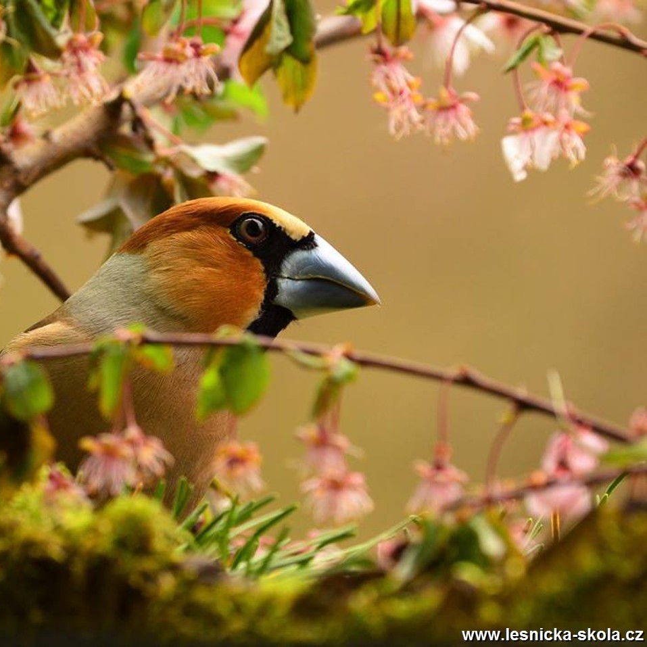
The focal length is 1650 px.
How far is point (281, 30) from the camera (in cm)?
24.4
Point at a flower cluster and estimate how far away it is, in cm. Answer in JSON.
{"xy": [548, 122], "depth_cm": 23.7}
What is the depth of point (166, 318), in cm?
27.4
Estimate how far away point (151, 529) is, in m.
0.18
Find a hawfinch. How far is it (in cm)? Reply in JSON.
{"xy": [198, 299], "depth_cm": 27.3}
